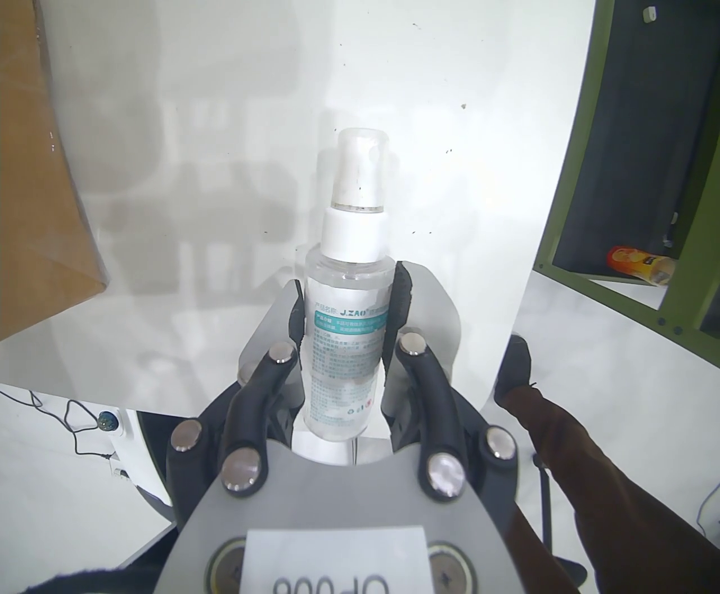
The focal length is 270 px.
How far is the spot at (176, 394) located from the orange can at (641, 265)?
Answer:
0.844 meters.
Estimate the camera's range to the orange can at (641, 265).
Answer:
0.540 meters.
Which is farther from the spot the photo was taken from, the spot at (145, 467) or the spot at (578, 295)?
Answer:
The spot at (578, 295).
